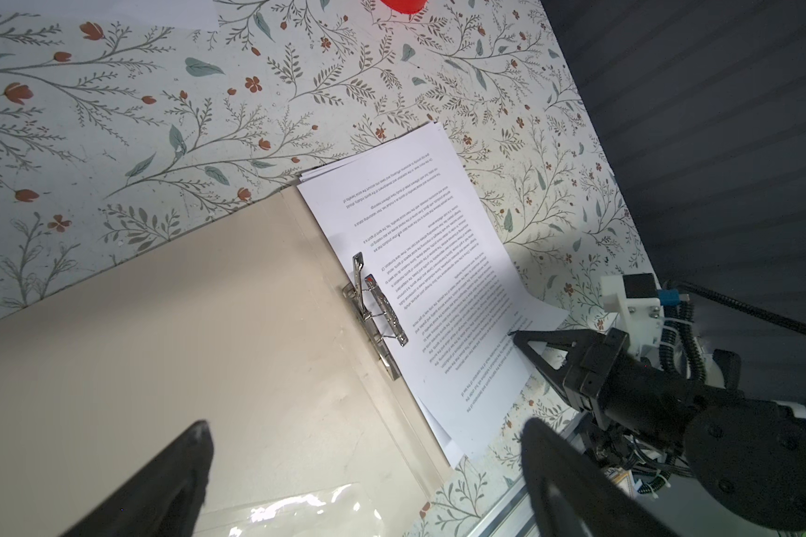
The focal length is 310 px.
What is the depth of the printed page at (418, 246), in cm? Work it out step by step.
Real size ≈ 31.8 cm
Edge pixels: (359, 158), (518, 395)
Size in pixels = √((518 − 359)² + (395 − 158)²) = 285 px
Distance from the camera = focal length × real size ÷ size in pixels = 310 × 31.8 ÷ 285 = 34.6 cm
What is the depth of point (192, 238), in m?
0.257
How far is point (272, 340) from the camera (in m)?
0.267
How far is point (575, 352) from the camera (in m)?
0.311
